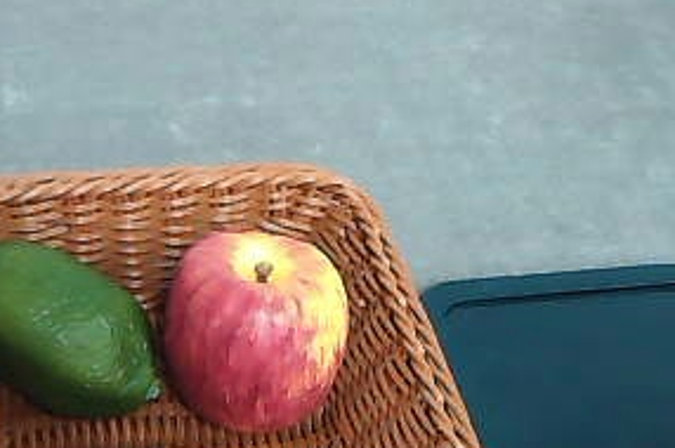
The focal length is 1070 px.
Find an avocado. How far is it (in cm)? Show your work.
Position in the image: (48, 324)
Edges: (22, 392), (99, 271)
Size in the image = √((99 − 22)² + (392 − 271)²) = 143 px
True size ≈ 5.4 cm
Distance = focal length × true size / size in the image = 1070 × 5.4 / 143 = 40.4 cm
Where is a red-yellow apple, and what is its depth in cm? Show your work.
Position in the image: (253, 336)
Edges: (235, 428), (273, 236)
Size in the image = √((273 − 235)² + (428 − 236)²) = 196 px
True size ≈ 7.4 cm
Distance = focal length × true size / size in the image = 1070 × 7.4 / 196 = 40.4 cm
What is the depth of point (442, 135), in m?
0.579
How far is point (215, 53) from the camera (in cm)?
59.1
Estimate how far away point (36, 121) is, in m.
0.534
